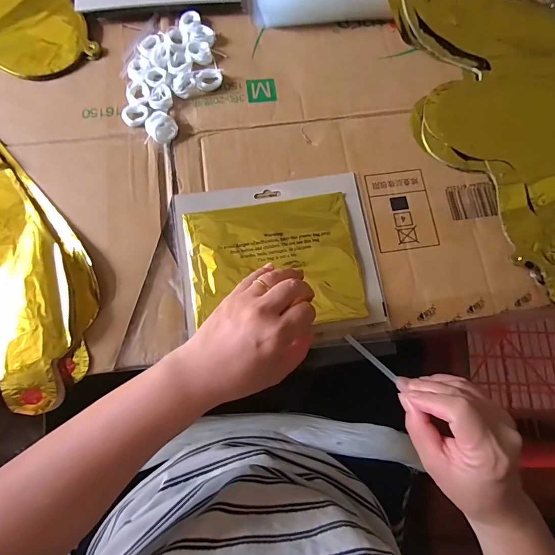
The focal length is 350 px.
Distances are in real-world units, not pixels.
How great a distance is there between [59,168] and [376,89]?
0.366m

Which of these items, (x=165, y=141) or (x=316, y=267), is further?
(x=165, y=141)

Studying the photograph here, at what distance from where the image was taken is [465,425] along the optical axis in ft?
0.791

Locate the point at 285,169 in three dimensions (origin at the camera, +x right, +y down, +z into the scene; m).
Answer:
(0.010, -0.120, 0.383)

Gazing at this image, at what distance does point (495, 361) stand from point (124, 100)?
808 mm

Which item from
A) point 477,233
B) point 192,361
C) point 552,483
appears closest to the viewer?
point 192,361

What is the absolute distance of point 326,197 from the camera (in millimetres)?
371

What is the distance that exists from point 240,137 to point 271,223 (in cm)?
11.2

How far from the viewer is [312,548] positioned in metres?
0.286

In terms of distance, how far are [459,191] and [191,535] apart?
417 mm

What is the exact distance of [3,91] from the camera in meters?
0.418

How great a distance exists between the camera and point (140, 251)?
14.22 inches

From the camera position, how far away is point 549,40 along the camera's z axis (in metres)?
0.413

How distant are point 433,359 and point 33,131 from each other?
2.152 feet

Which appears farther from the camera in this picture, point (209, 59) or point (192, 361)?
point (209, 59)

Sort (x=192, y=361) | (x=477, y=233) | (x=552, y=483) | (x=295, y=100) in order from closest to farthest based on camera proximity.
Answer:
(x=192, y=361) < (x=477, y=233) < (x=295, y=100) < (x=552, y=483)

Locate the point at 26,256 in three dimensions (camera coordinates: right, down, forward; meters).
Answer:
(-0.245, -0.021, 0.357)

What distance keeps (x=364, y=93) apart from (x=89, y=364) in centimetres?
41.5

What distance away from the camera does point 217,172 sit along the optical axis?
0.382 meters

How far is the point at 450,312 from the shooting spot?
1.136 feet

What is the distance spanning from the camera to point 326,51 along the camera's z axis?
428 millimetres

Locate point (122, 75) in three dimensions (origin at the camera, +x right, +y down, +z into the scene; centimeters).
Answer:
(-18.0, -23.7, 41.4)
